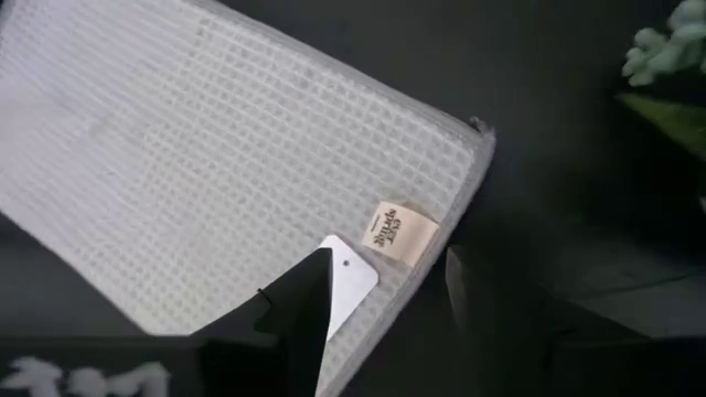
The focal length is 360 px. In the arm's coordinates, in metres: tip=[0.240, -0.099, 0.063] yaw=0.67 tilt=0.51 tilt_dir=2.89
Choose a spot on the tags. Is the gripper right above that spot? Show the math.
Tags: at (397, 234)
Where the gripper would land: (421, 242)
Offset right in the image ≈ -0.011 m
Offset up in the image ≈ 0.004 m
Image right, in the arm's axes = (cos(yaw), sin(yaw)) = (cos(0.67), sin(0.67)) = (0.784, 0.621)
Image up, in the arm's axes = (-sin(yaw), cos(yaw)) = (-0.621, 0.784)
Move = offset right × image right + offset up × image up = -0.011 × (0.784, 0.621) + 0.004 × (-0.621, 0.784) = (-0.011, -0.004) m
Goal = tip + move = (0.240, -0.099) + (-0.011, -0.004) = (0.229, -0.103) m
Distance to move = √((-0.011)² + (-0.004)²) = 0.012 m
Lined up (within 0.02 m)? 0.012 < 0.02, so yes
